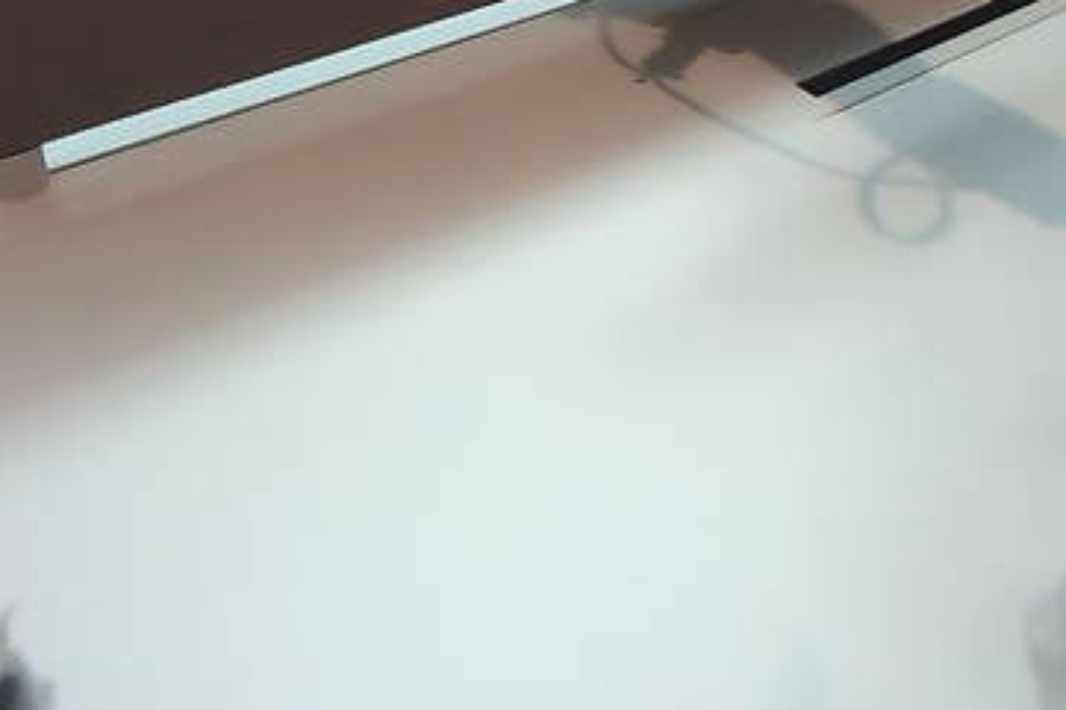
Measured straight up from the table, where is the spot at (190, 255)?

0.0 in.

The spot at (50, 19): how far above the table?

2.9 in.

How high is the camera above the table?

13.0 in.

